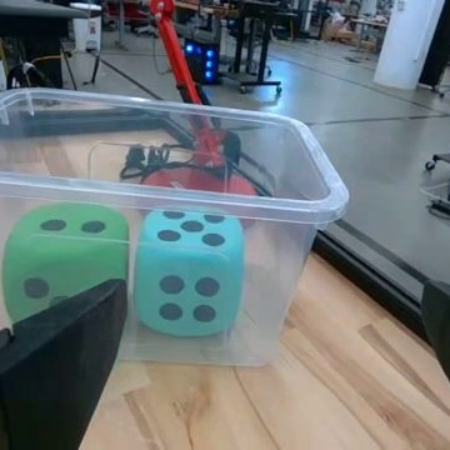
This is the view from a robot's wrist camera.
Question: Which way is the cyan die at (189, 256) from the fingertips, left or right, and how far? (in m)
Answer: Left by 0.039 metres.

Question: Which way is the green die at (66, 248) from the fingertips, left or right, and how far? (in m)
Answer: Left by 0.110 metres.

Question: Project the fingertip-to-green die at (66, 248) vector onto the approach axis: how long is it? (in m)
Answer: Approx. 0.120 metres.

Question: Approach-axis distance from fingertips to the cyan die at (189, 256), please. (in m)
Answer: Approx. 0.124 metres.

